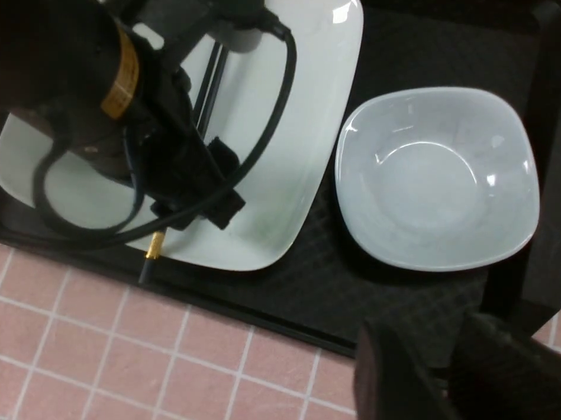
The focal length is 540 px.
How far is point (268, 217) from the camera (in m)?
0.39
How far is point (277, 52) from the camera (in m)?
0.42
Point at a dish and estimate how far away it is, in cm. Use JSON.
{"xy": [438, 178], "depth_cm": 39.1}
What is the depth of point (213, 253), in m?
0.39
